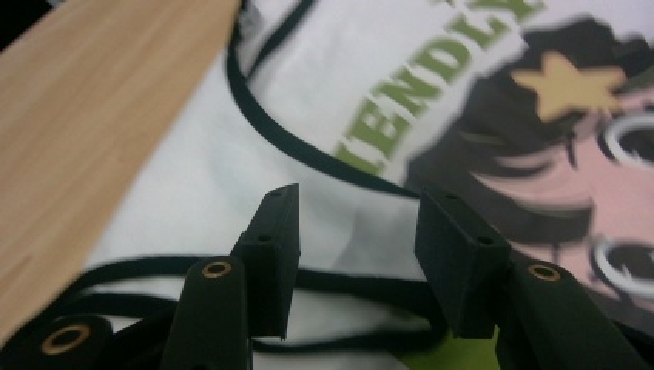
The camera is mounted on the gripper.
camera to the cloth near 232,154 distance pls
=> 155 mm
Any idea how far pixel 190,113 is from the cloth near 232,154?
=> 37 mm
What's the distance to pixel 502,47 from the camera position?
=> 153 mm
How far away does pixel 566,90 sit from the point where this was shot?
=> 135 mm
